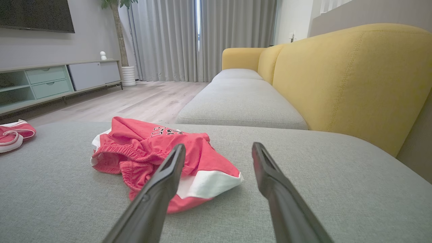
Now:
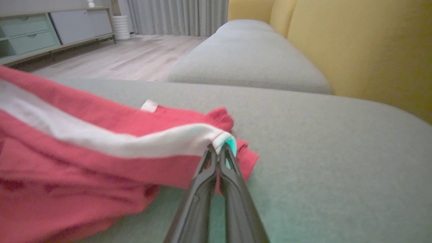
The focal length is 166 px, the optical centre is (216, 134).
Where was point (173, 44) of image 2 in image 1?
[174, 89]
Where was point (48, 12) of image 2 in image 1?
[67, 64]
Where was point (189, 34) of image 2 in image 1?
[188, 80]
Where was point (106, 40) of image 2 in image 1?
[114, 86]
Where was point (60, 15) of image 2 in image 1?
[77, 66]
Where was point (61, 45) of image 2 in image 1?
[74, 91]
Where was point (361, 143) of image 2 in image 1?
[315, 160]
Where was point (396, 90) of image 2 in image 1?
[354, 123]
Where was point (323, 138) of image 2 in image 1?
[289, 158]
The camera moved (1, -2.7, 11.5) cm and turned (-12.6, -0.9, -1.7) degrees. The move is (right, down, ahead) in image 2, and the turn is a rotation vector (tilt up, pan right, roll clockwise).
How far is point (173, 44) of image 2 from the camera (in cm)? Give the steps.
Same point in image 1: (174, 89)
Lens distortion: small
Without the rotation = (174, 89) rotated by (12.6, 0.9, 1.7) degrees = (175, 46)
Parallax in x = 175 - 173 = 2 px, too small to triangulate
Estimated depth ≈ 260.8 cm
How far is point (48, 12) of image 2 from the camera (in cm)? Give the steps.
Same point in image 1: (67, 64)
Lens distortion: too large to triangulate
Estimated depth ≈ 156.5 cm
